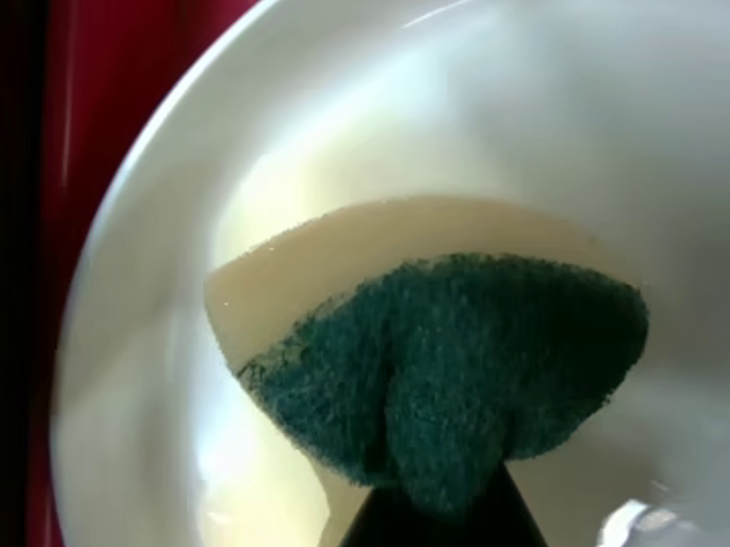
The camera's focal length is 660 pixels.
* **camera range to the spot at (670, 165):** 10.5 centimetres
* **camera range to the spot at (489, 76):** 10.1 centimetres
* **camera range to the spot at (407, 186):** 10.4 centimetres
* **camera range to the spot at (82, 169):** 10.5 centimetres
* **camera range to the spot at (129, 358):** 11.0 centimetres
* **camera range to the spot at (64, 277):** 10.9 centimetres
